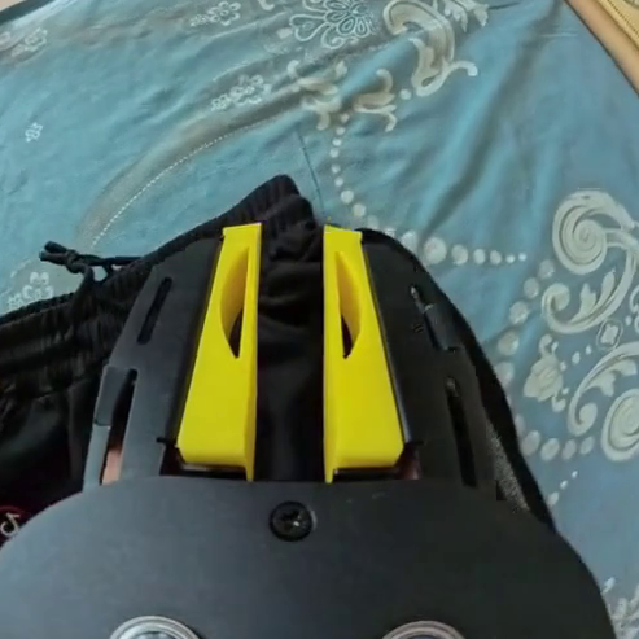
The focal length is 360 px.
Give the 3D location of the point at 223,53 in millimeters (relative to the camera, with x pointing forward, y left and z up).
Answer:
(252, 82, 226)

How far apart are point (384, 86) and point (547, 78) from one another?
0.16 metres

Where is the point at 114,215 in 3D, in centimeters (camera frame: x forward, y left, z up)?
(25.2, 16.3, 7.7)

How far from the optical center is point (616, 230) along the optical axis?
24.5cm

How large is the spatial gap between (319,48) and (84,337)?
294 mm

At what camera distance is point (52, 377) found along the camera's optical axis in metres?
0.22

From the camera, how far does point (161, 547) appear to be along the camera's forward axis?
47 mm

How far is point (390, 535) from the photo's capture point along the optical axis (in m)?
0.05

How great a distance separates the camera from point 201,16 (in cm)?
25.2

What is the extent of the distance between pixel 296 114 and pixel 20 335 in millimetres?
267

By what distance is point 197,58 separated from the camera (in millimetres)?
252

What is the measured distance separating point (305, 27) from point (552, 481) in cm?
43.0

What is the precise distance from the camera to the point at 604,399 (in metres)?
0.24

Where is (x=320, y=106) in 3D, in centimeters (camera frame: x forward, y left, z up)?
(25.1, -0.3, 16.3)

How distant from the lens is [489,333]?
0.812 ft

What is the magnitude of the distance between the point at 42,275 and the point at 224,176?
0.18 m

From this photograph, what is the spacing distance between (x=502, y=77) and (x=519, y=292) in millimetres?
187

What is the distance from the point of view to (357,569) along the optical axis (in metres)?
0.05
